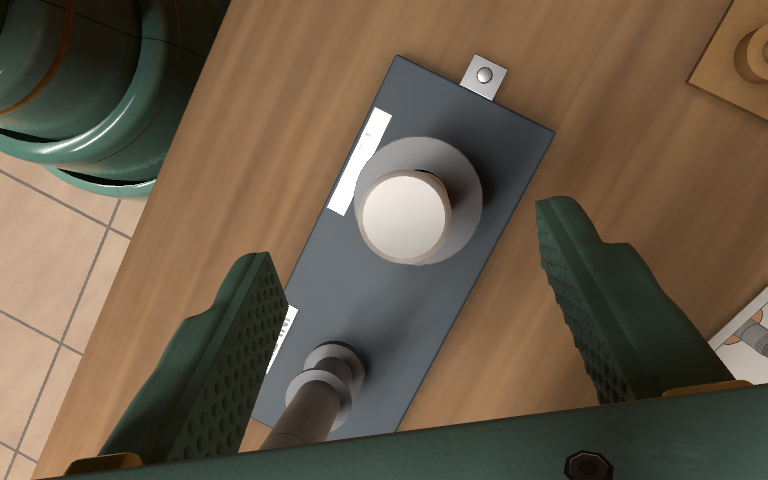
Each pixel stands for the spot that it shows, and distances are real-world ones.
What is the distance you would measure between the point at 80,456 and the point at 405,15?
0.391 m

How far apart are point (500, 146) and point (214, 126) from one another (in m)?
0.188

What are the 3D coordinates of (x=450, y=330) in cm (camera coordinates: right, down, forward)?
(4.3, 5.9, 35.0)

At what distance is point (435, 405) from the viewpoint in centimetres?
36.7

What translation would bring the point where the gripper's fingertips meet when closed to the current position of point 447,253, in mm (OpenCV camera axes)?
(24, 2, 96)

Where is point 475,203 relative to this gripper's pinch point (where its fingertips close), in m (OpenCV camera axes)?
(0.036, -0.021, 0.092)

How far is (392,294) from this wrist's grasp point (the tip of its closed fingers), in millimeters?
199

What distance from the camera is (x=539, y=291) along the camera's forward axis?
35.1 cm

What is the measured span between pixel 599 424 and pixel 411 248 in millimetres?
101

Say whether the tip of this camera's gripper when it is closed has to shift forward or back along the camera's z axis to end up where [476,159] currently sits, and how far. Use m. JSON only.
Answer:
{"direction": "forward", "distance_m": 0.181}

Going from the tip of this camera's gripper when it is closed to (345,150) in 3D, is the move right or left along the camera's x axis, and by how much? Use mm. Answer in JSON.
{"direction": "left", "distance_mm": 31}

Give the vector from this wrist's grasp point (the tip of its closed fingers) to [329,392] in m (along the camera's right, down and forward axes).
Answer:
(-0.036, 0.079, 0.145)

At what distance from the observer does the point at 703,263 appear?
338 mm

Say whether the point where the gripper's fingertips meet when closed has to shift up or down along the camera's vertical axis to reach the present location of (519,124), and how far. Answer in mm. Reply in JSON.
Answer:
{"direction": "up", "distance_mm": 75}

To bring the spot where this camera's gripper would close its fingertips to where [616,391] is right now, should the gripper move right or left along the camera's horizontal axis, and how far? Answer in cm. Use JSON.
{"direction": "right", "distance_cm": 3.3}

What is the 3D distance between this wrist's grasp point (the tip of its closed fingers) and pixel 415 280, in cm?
19.6

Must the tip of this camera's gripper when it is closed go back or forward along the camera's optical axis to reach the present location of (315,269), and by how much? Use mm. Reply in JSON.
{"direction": "forward", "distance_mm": 200}

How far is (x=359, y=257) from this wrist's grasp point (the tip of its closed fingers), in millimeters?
197

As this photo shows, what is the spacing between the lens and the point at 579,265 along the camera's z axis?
11.1 cm

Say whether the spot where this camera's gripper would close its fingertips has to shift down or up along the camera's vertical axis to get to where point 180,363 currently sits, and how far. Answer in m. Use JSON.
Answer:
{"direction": "down", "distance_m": 0.021}
